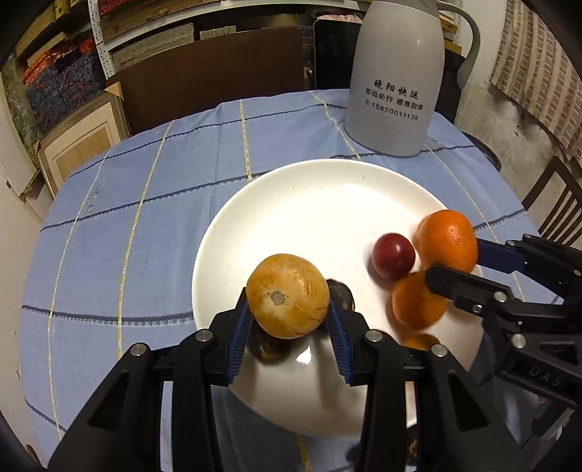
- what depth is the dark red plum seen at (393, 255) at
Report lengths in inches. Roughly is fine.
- Its depth is about 6 in.
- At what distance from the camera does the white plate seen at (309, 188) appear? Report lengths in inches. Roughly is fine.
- Looks like 9 in.
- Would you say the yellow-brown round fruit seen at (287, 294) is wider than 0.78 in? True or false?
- true
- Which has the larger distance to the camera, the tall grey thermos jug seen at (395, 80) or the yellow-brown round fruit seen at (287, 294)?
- It's the tall grey thermos jug.
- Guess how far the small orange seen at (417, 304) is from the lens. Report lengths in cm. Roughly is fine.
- It's 13 cm away.
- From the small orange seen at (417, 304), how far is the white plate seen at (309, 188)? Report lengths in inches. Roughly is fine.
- I'd say 6 in.
